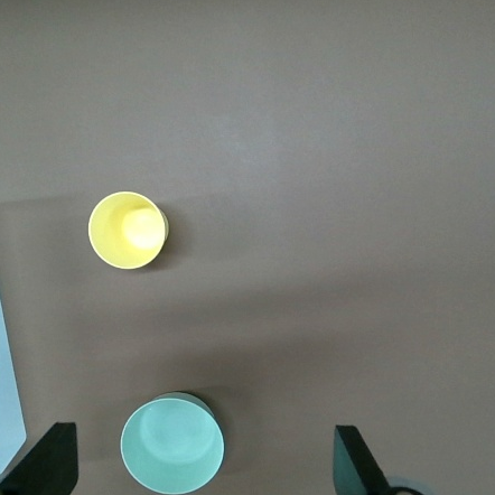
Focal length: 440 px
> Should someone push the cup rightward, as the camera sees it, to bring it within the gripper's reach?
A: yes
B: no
A
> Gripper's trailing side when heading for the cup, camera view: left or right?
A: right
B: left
A
